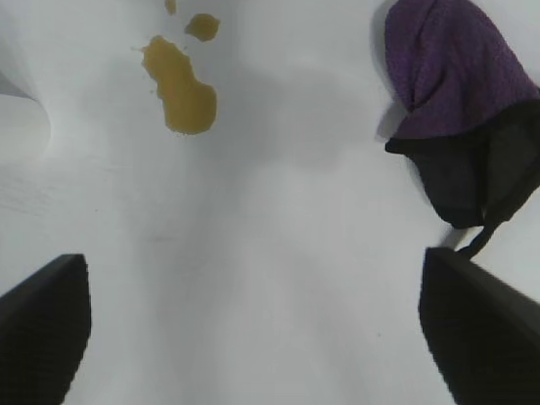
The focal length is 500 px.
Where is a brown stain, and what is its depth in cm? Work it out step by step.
Pixel: (189, 99)
Opposite edges: (163, 38), (200, 132)
Apparent span = sqrt((200 - 163)^2 + (132 - 38)^2) = 101 px
Physical span ≈ 7.1 cm
Distance from the camera = focal length * physical span / apparent span = 500 * 7.1 / 101 = 35.1 cm
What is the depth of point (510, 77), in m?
0.23
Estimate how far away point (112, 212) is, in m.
0.36
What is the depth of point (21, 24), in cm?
38.9
